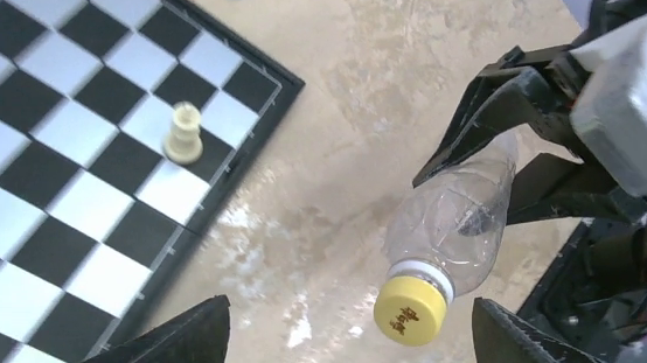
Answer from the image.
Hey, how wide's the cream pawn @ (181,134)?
about 22 millimetres
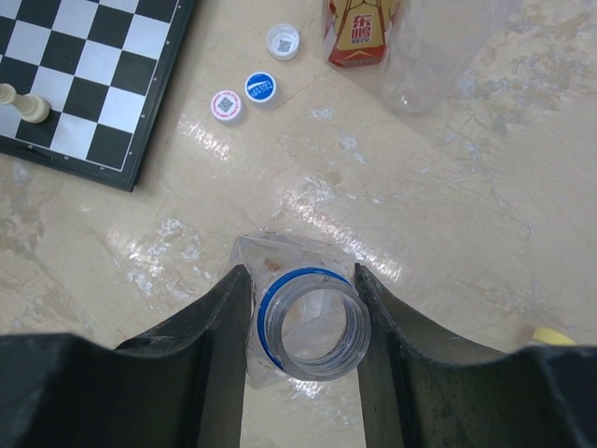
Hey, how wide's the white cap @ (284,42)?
about 32 millimetres
